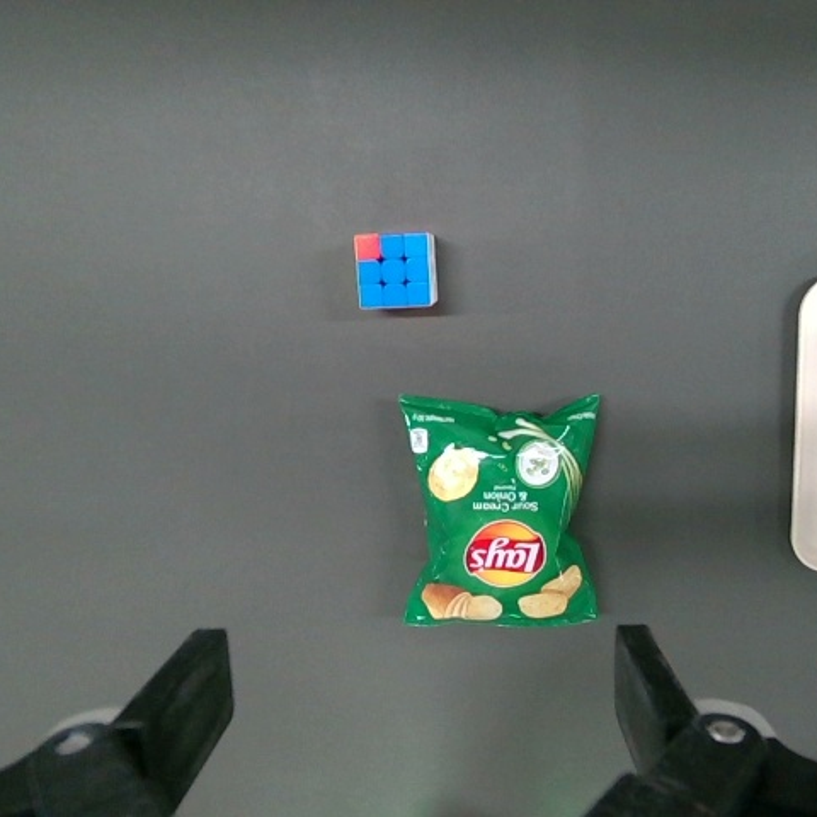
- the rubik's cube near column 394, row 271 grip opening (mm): 58
